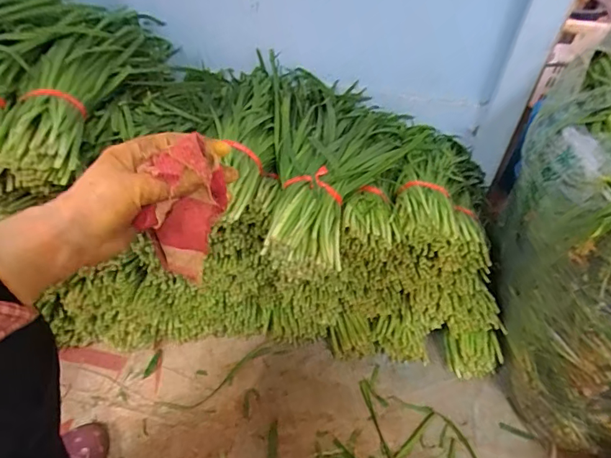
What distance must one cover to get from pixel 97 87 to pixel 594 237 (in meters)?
0.681

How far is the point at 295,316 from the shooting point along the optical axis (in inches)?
33.27

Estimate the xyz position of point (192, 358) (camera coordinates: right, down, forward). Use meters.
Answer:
(-0.211, 0.242, 0.871)

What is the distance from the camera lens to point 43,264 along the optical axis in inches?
13.22

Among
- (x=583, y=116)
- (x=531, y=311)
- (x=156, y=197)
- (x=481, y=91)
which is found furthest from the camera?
(x=481, y=91)

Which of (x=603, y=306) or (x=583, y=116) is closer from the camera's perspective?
(x=603, y=306)

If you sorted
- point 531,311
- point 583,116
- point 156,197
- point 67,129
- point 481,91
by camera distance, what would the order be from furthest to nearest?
point 481,91, point 531,311, point 583,116, point 67,129, point 156,197

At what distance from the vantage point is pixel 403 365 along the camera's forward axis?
867mm

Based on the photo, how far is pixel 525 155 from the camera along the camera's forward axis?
738 mm

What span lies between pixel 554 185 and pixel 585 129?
91 millimetres

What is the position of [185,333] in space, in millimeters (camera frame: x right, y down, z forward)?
(-221, 193, 862)

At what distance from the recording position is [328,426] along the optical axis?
0.787m

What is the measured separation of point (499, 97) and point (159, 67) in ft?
2.068

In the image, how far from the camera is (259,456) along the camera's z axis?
74.6 centimetres

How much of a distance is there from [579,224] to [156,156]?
510mm

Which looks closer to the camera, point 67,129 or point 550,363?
point 67,129

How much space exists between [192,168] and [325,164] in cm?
36.0

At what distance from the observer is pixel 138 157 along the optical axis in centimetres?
37.5

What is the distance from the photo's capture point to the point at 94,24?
75.8 centimetres

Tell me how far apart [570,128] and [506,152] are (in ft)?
1.073

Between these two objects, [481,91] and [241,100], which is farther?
[481,91]

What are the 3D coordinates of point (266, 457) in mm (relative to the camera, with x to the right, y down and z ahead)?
(-63, 365, 746)

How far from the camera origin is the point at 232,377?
0.830 metres
